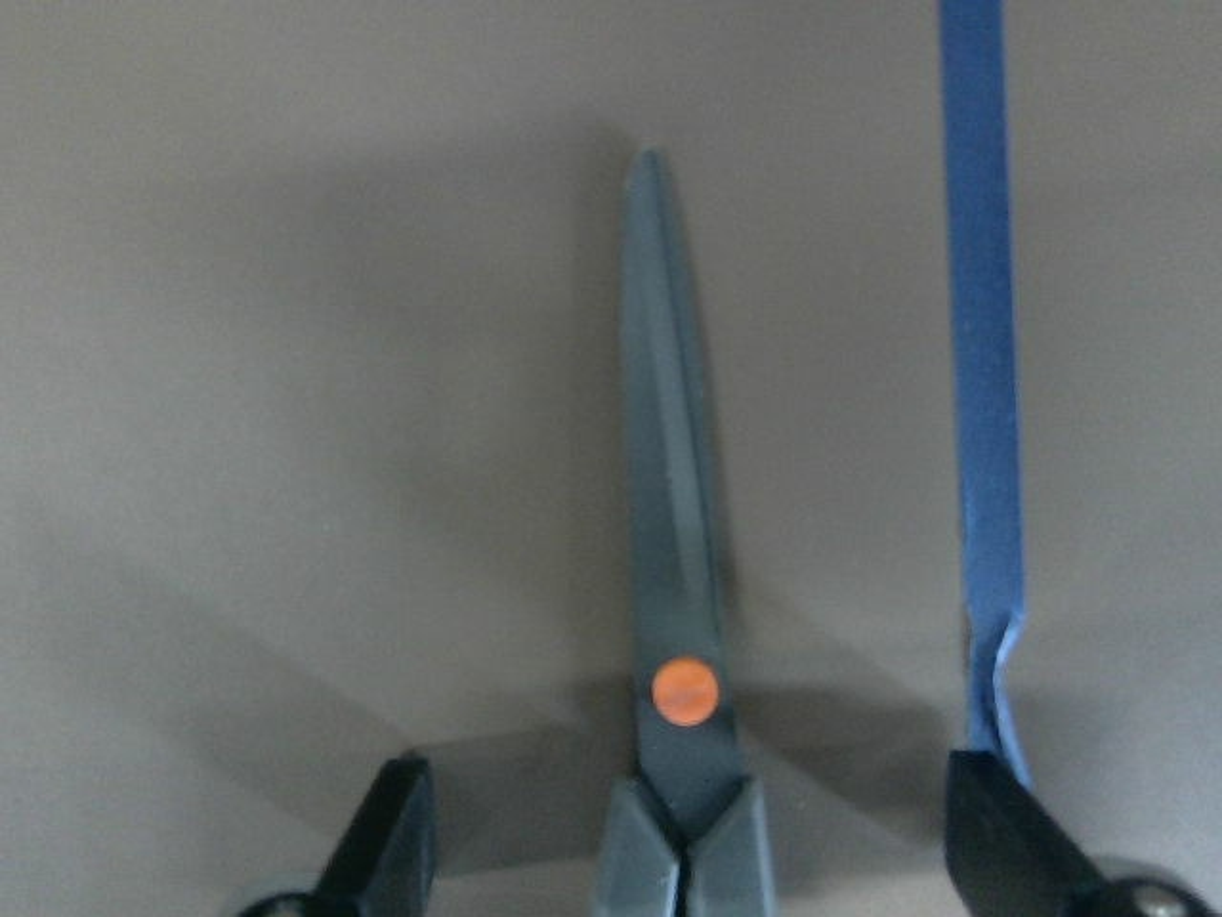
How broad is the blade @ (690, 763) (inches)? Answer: about 0.5 in
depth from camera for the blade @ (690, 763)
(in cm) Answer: about 13.7 cm
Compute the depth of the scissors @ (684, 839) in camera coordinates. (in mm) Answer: about 138 mm
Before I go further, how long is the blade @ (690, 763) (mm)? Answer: about 103 mm
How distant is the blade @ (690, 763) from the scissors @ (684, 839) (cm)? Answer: about 1.2 cm
